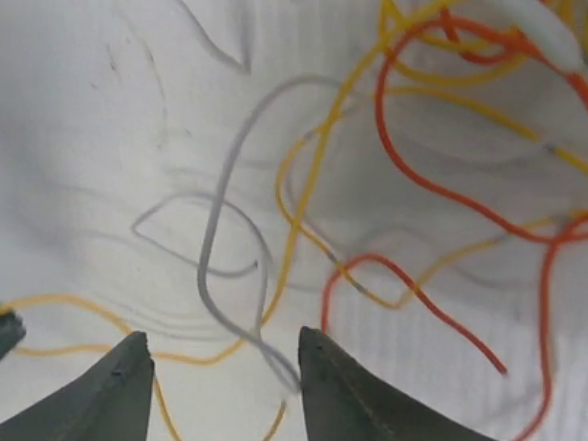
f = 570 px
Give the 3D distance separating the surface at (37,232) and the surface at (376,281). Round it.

Approx. 16 cm

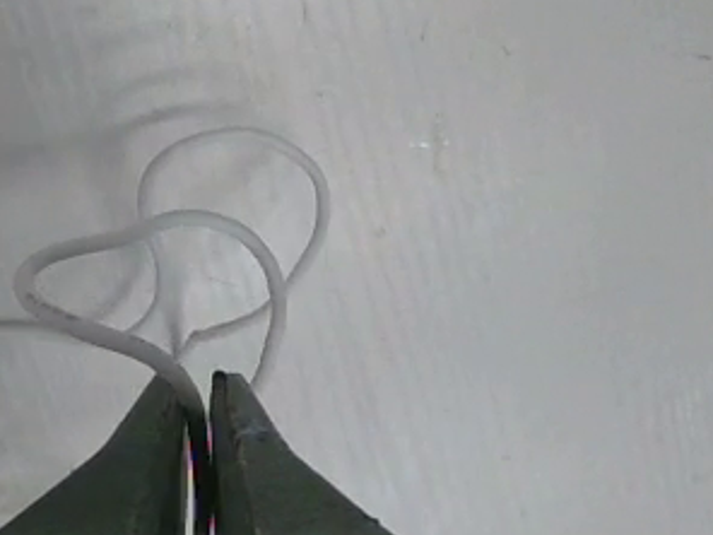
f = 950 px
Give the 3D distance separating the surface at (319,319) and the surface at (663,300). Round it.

Approx. 9 cm

